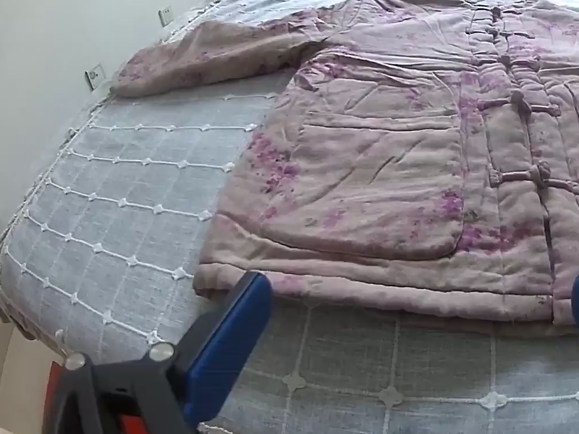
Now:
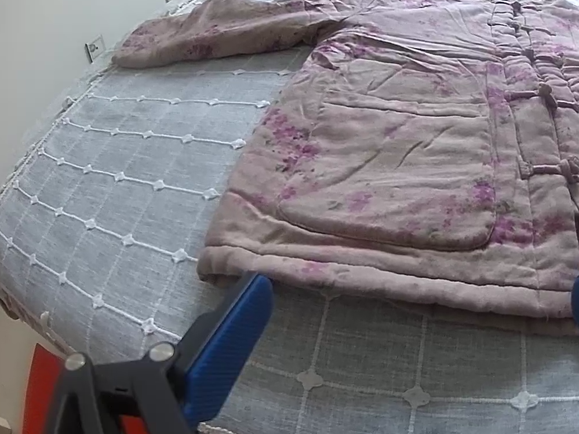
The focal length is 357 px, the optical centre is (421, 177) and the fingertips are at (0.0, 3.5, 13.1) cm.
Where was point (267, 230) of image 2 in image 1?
[252, 247]
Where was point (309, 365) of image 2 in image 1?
[293, 369]
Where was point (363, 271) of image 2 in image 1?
[335, 282]
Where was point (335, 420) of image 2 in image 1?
[316, 418]
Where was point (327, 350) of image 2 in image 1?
[309, 354]
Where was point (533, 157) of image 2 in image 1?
[503, 165]
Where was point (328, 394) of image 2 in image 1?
[310, 394]
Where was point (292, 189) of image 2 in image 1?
[274, 208]
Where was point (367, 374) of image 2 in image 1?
[345, 375]
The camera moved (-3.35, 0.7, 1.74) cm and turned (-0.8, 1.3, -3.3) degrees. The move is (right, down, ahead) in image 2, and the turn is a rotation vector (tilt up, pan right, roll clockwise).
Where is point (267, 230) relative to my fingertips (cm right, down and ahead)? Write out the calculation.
In image 1: (252, 247)
Lens distortion: too large to triangulate
Depth: about 25.7 cm
Right of the camera: about -12.0 cm
Down from the camera: about 4.1 cm
From the fingertips = (right, down, depth) - fingertips = (-12.0, 4.1, 25.7) - (0.0, 3.5, 13.1) = (-12.0, 0.6, 12.6) cm
Between the fingers? no
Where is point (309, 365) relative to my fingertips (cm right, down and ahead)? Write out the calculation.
In image 1: (293, 369)
Lens distortion: too large to triangulate
Depth: about 20.9 cm
Right of the camera: about -7.6 cm
Down from the camera: about 12.8 cm
From the fingertips = (right, down, depth) - fingertips = (-7.6, 12.8, 20.9) - (0.0, 3.5, 13.1) = (-7.6, 9.3, 7.8) cm
Between the fingers? no
